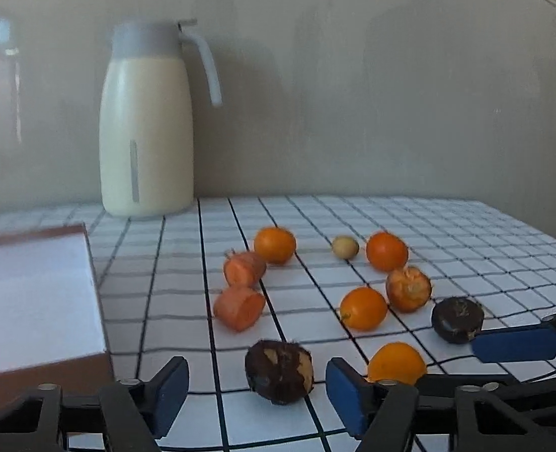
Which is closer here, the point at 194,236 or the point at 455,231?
the point at 194,236

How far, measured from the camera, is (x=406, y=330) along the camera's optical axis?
0.259 m

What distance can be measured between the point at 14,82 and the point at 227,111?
36.8 centimetres

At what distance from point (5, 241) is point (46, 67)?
0.368 meters

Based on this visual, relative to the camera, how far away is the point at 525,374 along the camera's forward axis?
0.671 ft

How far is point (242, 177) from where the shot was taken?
24.20 inches

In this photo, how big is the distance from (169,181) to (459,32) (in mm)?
621

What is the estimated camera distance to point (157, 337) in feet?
0.772

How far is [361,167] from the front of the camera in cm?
65.7

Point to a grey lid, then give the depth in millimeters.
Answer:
(145, 40), 425 millimeters

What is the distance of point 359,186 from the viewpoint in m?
0.665

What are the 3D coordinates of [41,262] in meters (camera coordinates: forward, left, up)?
(0.299, 0.218, -0.028)

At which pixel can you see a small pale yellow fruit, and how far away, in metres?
(345, 246), 0.373 metres

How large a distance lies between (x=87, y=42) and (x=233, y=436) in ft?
1.948

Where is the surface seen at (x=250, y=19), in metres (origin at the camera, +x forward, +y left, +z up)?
(0.545, 0.039, 0.337)

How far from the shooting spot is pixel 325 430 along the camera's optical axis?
167mm

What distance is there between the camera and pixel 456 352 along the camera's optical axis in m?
0.233

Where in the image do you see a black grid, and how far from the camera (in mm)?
(485, 238), 487 mm

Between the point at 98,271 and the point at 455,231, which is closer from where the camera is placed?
the point at 98,271
